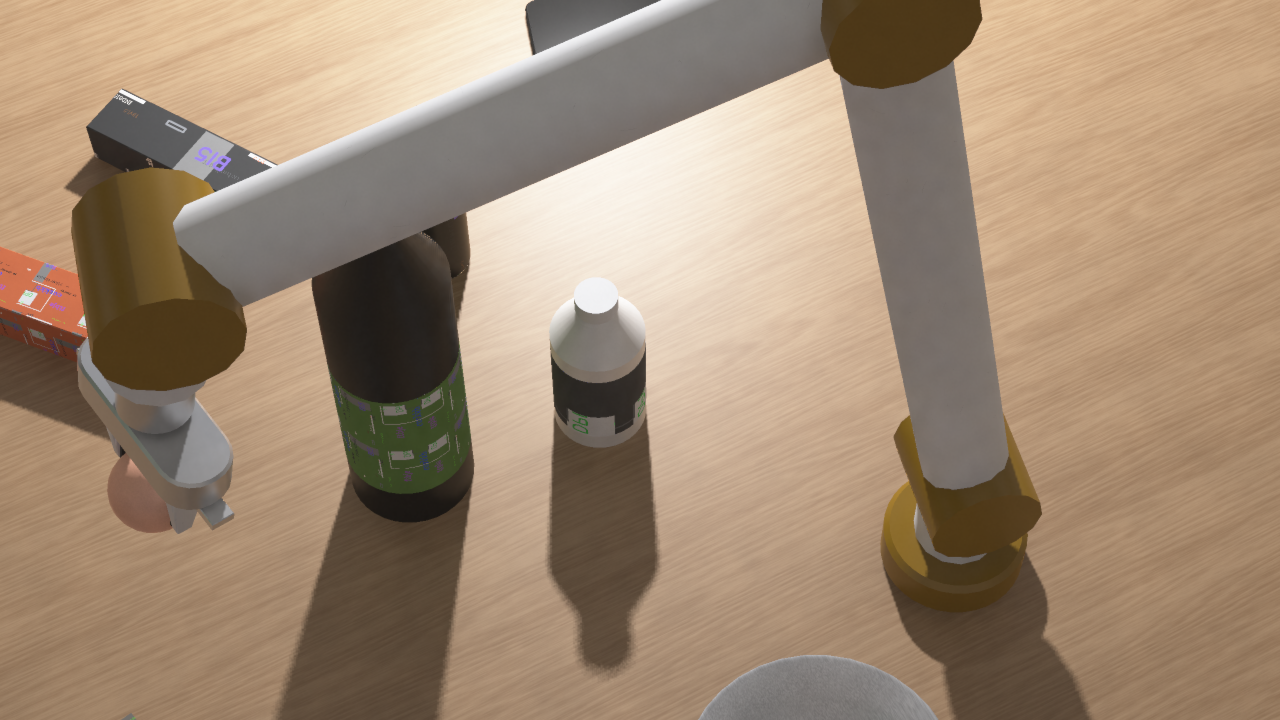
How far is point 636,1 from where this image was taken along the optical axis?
6.343 feet

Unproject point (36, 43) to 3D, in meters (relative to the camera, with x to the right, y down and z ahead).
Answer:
(-0.488, -0.256, 1.923)

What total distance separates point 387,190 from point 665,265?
2.219ft

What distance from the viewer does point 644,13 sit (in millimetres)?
1132

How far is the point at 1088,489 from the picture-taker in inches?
66.33

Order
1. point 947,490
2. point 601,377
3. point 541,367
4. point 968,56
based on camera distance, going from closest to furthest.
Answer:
point 947,490 < point 601,377 < point 541,367 < point 968,56

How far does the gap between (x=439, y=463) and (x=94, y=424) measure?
0.28m

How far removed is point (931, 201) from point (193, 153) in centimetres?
74.8

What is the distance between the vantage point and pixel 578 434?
1.70 m

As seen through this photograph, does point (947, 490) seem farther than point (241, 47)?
No

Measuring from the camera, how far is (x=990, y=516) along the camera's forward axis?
153.8cm

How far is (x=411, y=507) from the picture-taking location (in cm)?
165.6

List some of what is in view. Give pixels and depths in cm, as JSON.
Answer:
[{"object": "bottle", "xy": [398, 378], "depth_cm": 152.2}]

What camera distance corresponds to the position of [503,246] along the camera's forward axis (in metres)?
1.81

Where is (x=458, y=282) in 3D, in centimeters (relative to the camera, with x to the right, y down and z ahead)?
(-13.6, -5.8, 178.8)

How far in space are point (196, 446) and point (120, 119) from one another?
640 millimetres

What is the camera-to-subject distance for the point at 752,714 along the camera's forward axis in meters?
1.58

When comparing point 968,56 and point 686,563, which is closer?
point 686,563
